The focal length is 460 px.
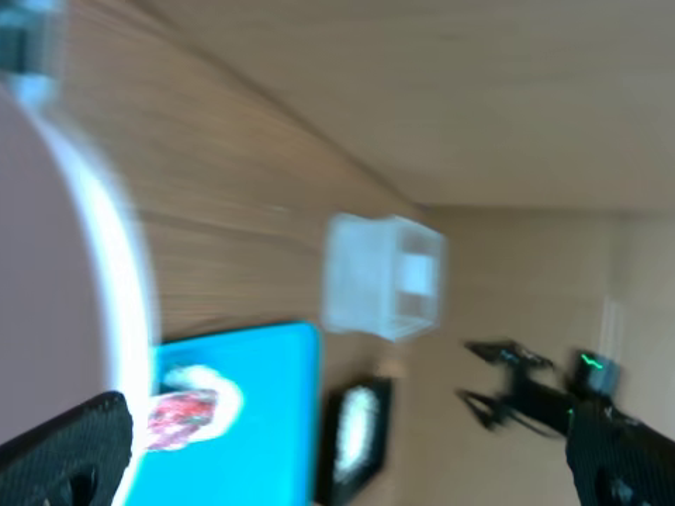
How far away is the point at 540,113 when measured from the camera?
1.584 ft

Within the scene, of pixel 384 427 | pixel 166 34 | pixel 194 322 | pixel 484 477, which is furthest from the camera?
pixel 484 477

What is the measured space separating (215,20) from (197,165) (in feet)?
0.420

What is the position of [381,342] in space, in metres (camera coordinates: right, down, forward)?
(0.092, 0.184, 0.941)

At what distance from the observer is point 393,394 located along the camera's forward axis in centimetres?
95.3

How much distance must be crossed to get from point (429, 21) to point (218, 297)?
320 millimetres

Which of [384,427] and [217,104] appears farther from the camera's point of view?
[384,427]

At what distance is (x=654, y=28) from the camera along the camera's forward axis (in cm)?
30.3

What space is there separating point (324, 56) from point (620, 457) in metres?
0.402

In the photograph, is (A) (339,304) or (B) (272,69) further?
(A) (339,304)

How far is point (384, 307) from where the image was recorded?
67.7 centimetres

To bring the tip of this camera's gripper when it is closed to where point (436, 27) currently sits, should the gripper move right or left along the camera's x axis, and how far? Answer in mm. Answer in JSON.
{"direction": "right", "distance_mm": 72}

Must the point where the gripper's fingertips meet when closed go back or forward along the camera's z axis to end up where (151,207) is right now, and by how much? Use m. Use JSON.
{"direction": "forward", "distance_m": 0.292}

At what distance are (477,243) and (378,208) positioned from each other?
38.4 cm

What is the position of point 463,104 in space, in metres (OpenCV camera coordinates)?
(0.135, -0.159, 0.485)

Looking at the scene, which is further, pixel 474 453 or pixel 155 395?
pixel 474 453

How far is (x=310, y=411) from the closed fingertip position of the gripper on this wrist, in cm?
59.6

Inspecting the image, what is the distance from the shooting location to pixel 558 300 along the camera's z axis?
3.480 feet

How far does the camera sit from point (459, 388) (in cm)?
114.0

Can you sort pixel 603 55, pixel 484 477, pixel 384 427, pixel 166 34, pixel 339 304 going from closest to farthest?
pixel 603 55
pixel 166 34
pixel 339 304
pixel 384 427
pixel 484 477

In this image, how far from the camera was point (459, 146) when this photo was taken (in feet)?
2.110

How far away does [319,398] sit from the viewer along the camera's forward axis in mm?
695

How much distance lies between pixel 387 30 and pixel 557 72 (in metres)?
0.156

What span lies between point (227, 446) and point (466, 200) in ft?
2.613

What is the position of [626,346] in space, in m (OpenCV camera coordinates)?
(0.647, 0.210, 0.995)

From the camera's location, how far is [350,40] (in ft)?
1.229

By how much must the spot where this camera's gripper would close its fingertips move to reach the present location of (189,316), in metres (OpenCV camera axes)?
(-0.142, 0.027, 0.342)
